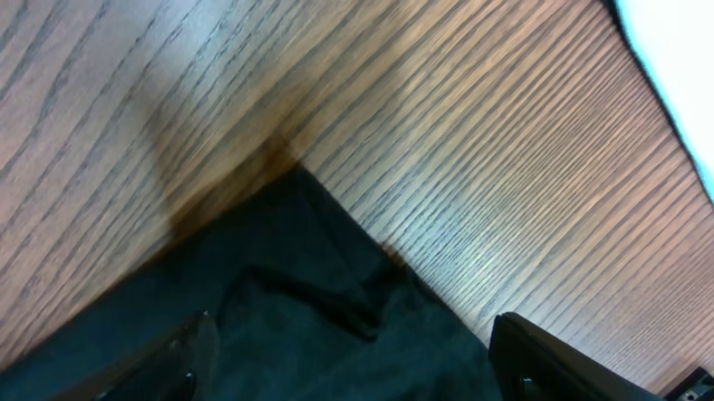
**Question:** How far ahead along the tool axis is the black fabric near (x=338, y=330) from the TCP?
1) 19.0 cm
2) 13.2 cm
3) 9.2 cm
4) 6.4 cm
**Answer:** 4)

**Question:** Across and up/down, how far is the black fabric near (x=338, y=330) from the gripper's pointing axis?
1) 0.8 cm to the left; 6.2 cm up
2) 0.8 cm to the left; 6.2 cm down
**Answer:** 2)

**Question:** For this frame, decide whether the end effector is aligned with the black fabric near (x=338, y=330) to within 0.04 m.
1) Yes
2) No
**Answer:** 2)

